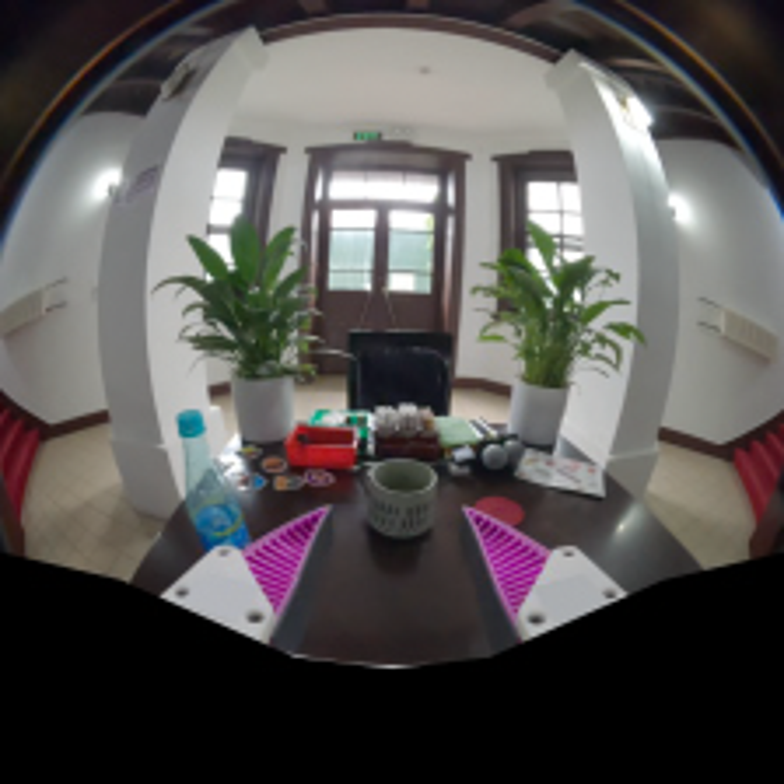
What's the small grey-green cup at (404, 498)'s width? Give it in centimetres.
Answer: 9.2 cm
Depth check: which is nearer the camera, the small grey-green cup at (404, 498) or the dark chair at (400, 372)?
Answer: the small grey-green cup
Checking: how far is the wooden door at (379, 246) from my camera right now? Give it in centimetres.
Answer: 340.9 cm
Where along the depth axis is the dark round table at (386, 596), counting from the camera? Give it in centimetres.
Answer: 31.7 cm
